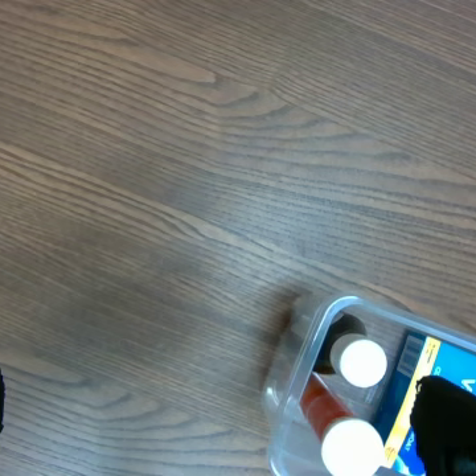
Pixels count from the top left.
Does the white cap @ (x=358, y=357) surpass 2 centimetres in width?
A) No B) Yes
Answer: B) Yes
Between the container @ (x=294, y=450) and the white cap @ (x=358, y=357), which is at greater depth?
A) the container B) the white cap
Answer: A) the container
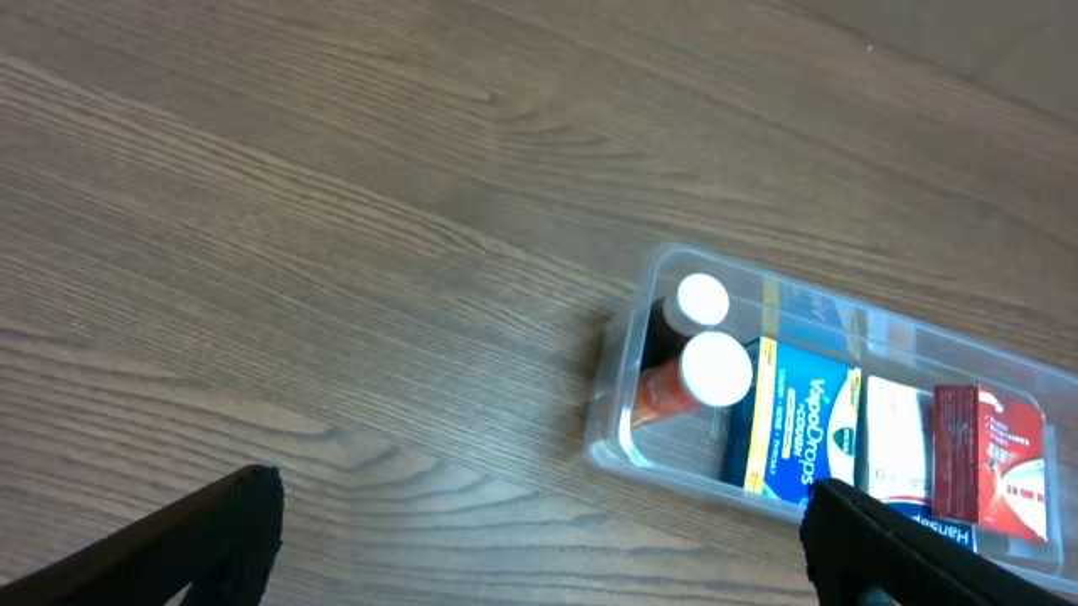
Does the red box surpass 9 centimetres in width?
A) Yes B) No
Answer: B) No
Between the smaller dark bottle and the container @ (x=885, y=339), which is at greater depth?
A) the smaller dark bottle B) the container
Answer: B) the container
